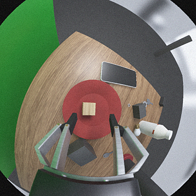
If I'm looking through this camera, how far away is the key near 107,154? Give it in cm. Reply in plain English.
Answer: The distance from the camera to the key near 107,154 is 22.4cm.
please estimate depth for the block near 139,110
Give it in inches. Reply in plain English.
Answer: From the viewpoint of this photo, the block near 139,110 is 9.0in away.
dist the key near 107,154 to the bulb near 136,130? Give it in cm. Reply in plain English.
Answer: A straight line from the key near 107,154 to the bulb near 136,130 would be 14.3cm long.
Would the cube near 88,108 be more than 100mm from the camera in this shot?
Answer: yes
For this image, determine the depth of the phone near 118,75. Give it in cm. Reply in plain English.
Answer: The distance from the camera to the phone near 118,75 is 24.1cm.
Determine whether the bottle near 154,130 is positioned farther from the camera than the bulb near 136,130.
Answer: no
